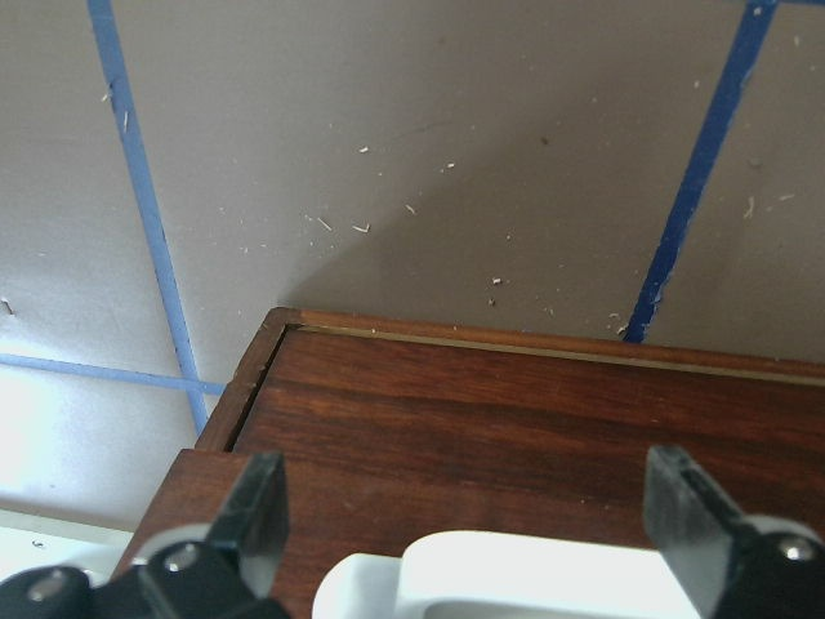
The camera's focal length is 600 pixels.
Please report the left/right offset of the handle at pixel (516, 580) from the gripper. Use centimeters.
Answer: 1.6 cm to the right
What is the forward (approach-axis) distance from the jaw tips to the handle at pixel (516, 580), in centimeters?
Answer: 1.2 cm
